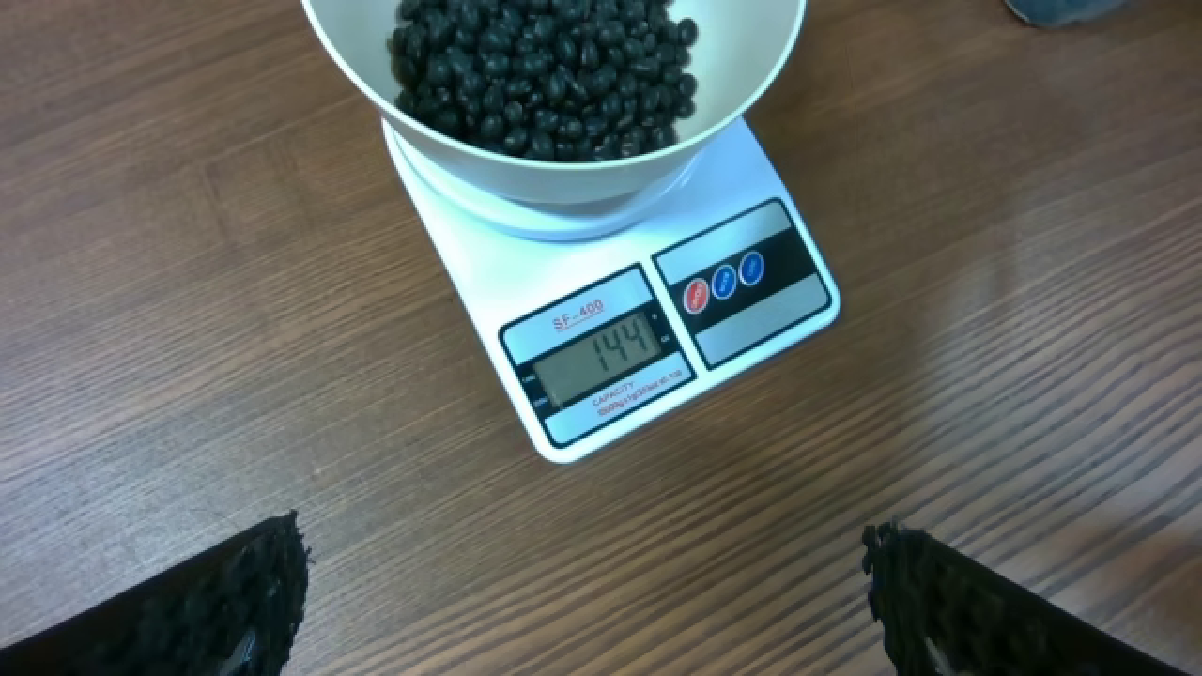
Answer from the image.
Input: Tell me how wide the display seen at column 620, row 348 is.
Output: approximately 2.0 centimetres
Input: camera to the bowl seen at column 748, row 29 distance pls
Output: approximately 23.1 centimetres
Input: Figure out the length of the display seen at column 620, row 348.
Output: approximately 5.0 centimetres
